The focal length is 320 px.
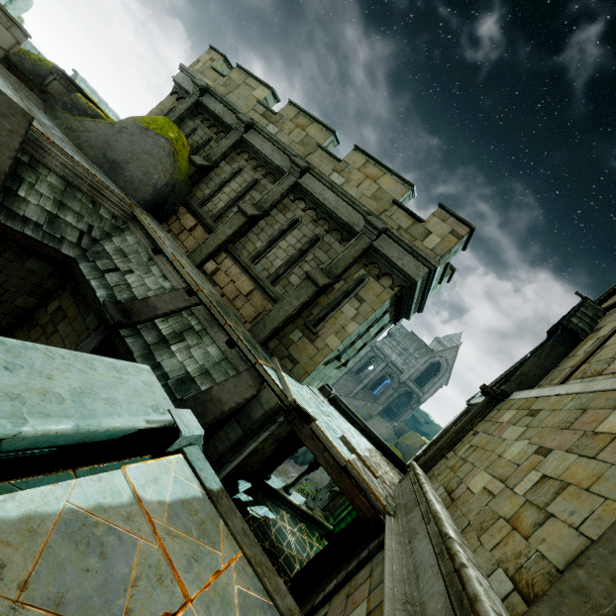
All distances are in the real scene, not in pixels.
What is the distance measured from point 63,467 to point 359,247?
816cm

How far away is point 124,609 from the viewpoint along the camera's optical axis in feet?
5.74

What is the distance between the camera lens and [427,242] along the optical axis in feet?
29.5

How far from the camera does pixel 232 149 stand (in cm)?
1194

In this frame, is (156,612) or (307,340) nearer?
(156,612)

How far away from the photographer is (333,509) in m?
13.9

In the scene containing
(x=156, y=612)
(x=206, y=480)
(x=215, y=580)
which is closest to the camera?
(x=156, y=612)

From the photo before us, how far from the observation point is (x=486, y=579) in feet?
10.4

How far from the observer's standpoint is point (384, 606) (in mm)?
3143

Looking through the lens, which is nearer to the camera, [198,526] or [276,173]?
[198,526]

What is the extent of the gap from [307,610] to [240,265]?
27.9 feet

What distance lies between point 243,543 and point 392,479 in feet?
25.2

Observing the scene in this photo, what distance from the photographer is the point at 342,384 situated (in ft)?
160

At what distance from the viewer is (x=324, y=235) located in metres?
10.0

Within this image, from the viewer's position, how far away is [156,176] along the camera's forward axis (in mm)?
10416

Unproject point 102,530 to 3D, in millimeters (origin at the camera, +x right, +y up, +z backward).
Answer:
(-1286, -1391, -1983)

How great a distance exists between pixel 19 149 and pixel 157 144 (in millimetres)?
4275

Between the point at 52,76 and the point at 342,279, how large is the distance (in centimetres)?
1035

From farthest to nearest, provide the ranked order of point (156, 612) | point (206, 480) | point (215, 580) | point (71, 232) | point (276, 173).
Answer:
point (276, 173) → point (71, 232) → point (206, 480) → point (215, 580) → point (156, 612)

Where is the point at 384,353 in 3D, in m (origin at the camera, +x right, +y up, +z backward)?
(11.87, -6.90, -48.70)

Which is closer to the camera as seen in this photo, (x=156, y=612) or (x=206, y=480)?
(x=156, y=612)

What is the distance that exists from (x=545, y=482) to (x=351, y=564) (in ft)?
10.7

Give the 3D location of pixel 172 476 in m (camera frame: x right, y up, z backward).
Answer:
(-1.20, -1.50, -2.82)
